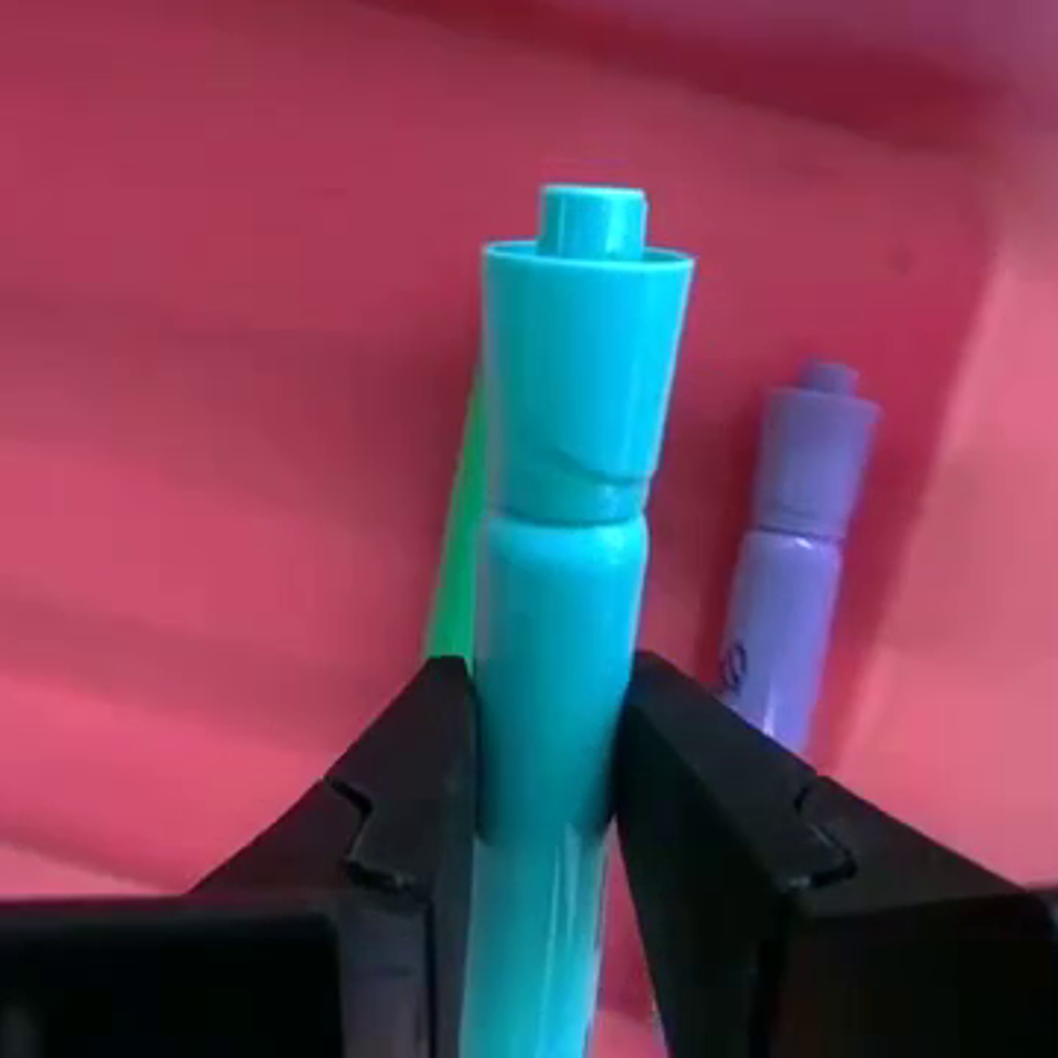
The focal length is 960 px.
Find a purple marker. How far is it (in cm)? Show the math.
Location: (797, 559)
Opposite edges: (741, 543), (842, 563)
Apparent span = sqrt((842 - 741)^2 + (563 - 543)^2) = 103 px
Physical span ≈ 1.7 cm
Distance = focal length * physical span / apparent span = 960 * 1.7 / 103 = 15.8 cm
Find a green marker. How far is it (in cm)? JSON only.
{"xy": [454, 574], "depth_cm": 16.6}
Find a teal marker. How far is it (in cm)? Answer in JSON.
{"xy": [551, 504], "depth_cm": 8.3}
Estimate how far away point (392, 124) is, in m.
0.163
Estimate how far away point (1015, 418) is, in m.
0.166
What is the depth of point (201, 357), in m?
0.168
